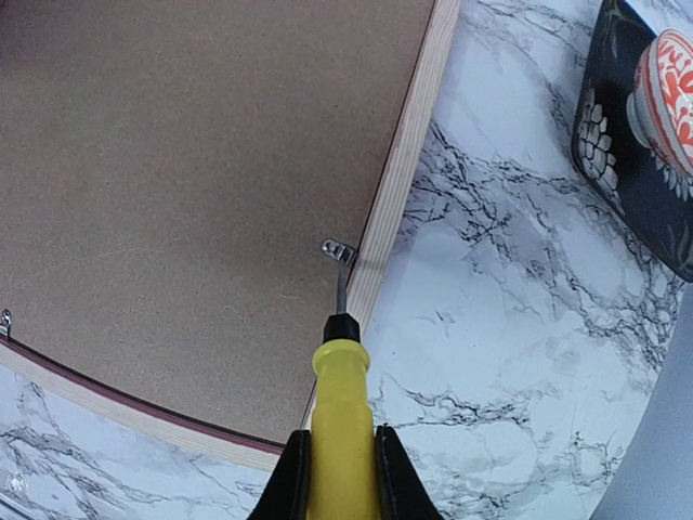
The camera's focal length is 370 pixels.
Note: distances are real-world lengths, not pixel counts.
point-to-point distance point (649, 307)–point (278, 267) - 30.1 centimeters
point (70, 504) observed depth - 18.3 centimeters
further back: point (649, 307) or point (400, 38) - point (649, 307)
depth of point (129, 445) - 18.9 centimeters
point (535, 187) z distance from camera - 21.6 centimeters
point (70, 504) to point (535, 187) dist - 39.7 centimeters
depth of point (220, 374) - 18.4 centimeters
